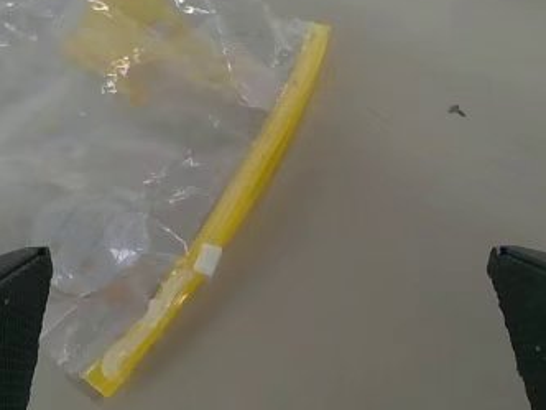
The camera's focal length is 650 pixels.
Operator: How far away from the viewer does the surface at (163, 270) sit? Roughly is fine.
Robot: approximately 21 cm
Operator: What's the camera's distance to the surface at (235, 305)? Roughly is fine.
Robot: approximately 21 cm
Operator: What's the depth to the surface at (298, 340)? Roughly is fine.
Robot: approximately 20 cm
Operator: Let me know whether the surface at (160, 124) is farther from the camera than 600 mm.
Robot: no
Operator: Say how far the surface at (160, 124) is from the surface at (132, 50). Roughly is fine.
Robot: approximately 5 cm
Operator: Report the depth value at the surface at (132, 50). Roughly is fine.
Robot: approximately 30 cm
